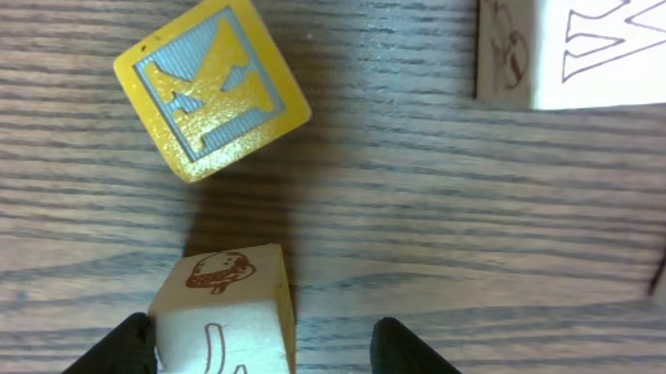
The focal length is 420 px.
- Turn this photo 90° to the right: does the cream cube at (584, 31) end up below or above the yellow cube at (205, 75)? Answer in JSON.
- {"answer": "below"}
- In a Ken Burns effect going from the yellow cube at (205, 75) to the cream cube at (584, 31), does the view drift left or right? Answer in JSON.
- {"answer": "right"}
